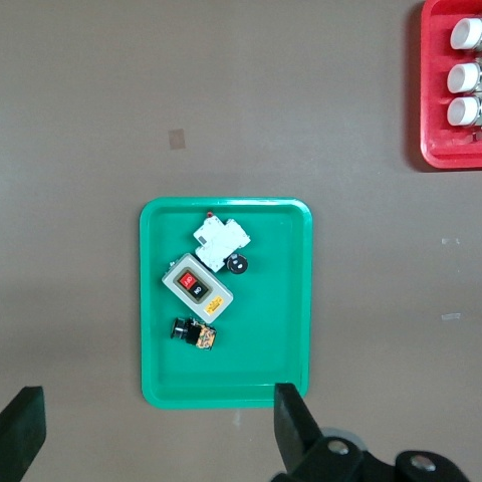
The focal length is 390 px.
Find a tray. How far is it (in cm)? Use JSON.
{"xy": [261, 346], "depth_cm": 63.3}
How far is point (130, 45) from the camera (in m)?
0.589
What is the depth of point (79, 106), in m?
0.594
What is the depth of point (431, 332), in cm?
64.6
